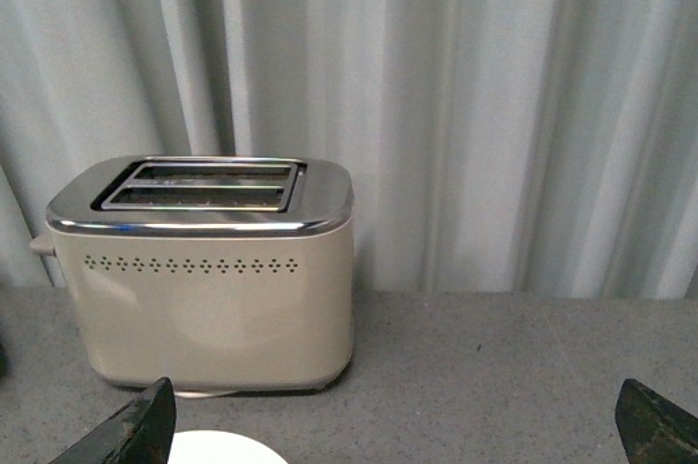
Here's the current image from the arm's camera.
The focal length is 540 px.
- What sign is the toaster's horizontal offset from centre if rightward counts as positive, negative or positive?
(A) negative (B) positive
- (A) negative
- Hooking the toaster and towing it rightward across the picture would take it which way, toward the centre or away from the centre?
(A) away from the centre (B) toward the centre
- (B) toward the centre
